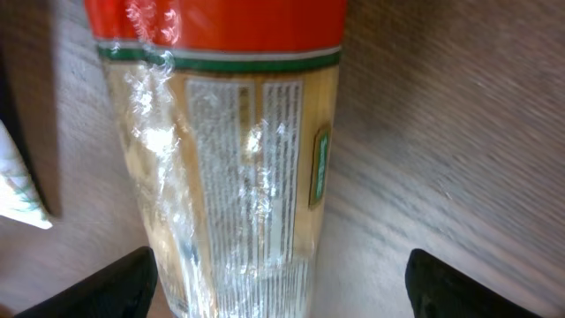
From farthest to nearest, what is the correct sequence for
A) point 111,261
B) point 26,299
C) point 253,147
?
point 26,299 > point 111,261 > point 253,147

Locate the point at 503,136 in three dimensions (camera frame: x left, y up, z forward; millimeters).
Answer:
(-84, 8, 107)

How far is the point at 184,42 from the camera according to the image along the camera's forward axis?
64 millimetres

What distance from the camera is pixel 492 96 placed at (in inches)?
3.99

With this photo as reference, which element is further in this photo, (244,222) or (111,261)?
(111,261)

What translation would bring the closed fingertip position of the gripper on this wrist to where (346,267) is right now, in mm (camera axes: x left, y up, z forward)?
(-36, -24, 60)

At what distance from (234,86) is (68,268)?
0.773ft

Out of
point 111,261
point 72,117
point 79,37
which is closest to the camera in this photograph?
point 79,37

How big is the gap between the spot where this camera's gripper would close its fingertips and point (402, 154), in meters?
0.067

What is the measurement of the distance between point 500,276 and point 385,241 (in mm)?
57

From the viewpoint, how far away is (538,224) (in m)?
0.120

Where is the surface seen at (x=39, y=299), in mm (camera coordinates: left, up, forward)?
(213, -125, 251)

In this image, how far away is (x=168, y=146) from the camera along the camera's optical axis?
7.7cm

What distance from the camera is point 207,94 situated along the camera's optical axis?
2.69 inches

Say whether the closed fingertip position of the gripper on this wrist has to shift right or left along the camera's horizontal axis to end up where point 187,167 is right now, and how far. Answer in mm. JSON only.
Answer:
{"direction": "left", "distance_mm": 25}

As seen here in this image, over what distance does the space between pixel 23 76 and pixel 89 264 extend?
13.7cm

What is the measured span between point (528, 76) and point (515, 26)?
0.059 feet

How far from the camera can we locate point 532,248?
126mm

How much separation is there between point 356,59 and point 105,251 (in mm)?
200

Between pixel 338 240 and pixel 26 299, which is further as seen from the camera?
pixel 26 299

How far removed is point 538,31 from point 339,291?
0.147 meters

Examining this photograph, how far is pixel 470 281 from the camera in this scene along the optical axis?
70 mm

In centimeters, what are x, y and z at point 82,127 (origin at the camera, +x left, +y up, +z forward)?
(10.2, 1.6, 14.7)

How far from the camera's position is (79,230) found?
191mm

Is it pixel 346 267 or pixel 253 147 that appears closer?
pixel 253 147

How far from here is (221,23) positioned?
0.061m

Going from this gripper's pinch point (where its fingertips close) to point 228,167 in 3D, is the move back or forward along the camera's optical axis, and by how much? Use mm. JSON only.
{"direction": "back", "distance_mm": 17}
